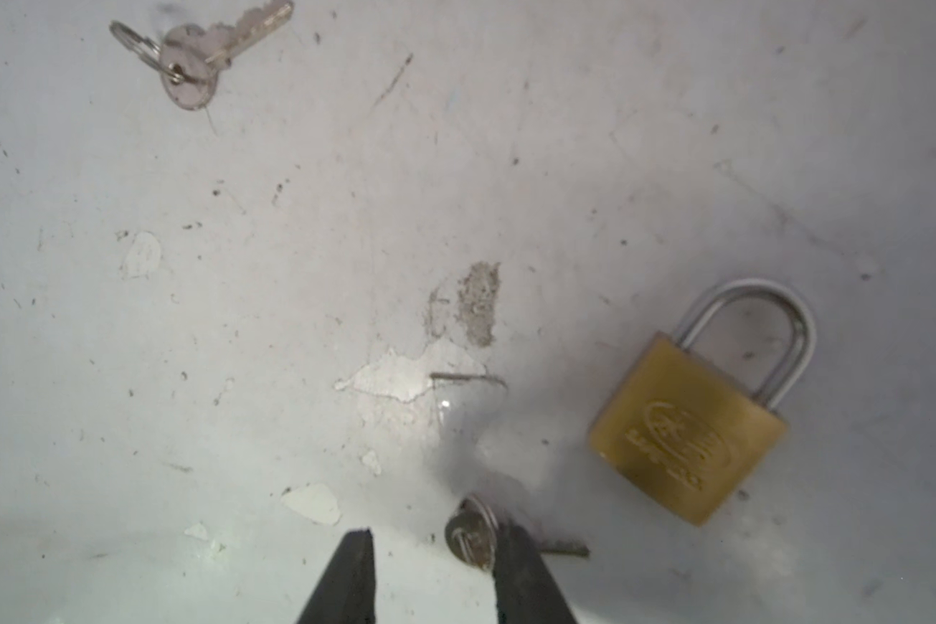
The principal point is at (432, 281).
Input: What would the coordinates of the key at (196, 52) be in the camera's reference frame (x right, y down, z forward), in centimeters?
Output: -6.1, -5.5, 12.7
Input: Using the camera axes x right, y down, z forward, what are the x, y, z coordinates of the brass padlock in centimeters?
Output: 4.6, 2.7, 8.6
